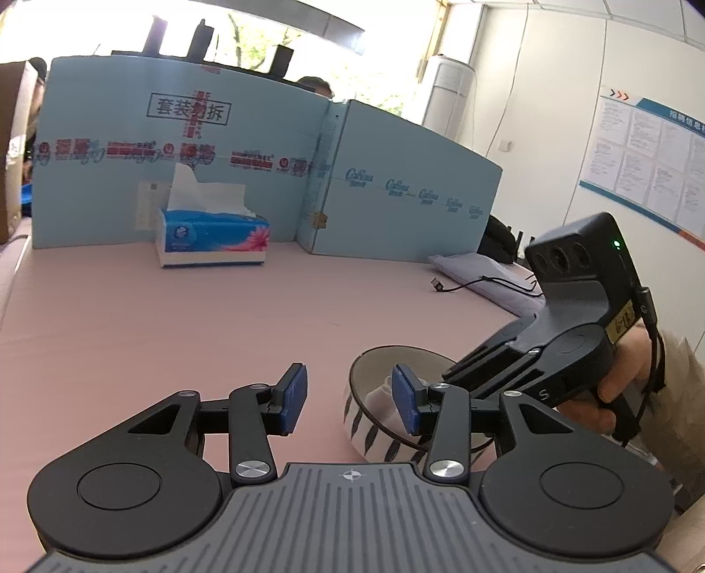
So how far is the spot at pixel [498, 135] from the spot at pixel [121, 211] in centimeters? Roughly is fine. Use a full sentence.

The straight-line distance between the spot at pixel [498, 135] and the spot at pixel [121, 211] is 242 centimeters.

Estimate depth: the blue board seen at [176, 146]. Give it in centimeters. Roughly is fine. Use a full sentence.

From the viewpoint of this photo, the blue board seen at [176, 146] is 41 centimeters away.

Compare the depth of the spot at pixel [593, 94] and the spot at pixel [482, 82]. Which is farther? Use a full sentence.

Comparing the spot at pixel [482, 82] and the spot at pixel [593, 94], the more distant object is the spot at pixel [482, 82].

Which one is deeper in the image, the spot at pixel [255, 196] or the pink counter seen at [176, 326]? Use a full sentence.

Out of the pink counter seen at [176, 326] and the spot at pixel [255, 196], the one further from the camera is the spot at pixel [255, 196].

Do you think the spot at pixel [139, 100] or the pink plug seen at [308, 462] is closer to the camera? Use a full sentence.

This image doesn't seem to have a pink plug in it.

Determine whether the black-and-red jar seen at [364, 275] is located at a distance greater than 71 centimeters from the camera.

I'd need a view that shows the black-and-red jar, and this one doesn't.

